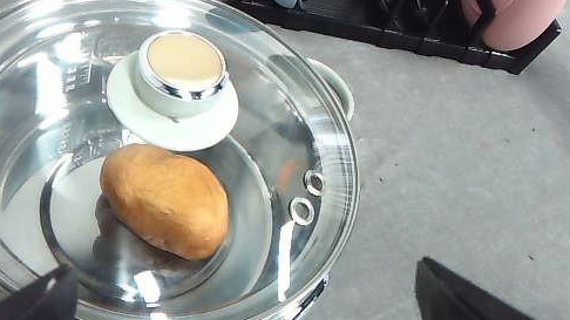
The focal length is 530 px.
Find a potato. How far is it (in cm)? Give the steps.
Pixel: (167, 197)
Edges: (100, 173), (228, 224)
Size in the image = sqrt((228 - 100)^2 + (224 - 173)^2) = 138 px
Physical size: about 8.9 cm
Depth = focal length * physical size / size in the image = 530 * 8.9 / 138 = 34.2 cm
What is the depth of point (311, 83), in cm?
37.3
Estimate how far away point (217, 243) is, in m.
0.352
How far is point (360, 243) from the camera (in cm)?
47.7
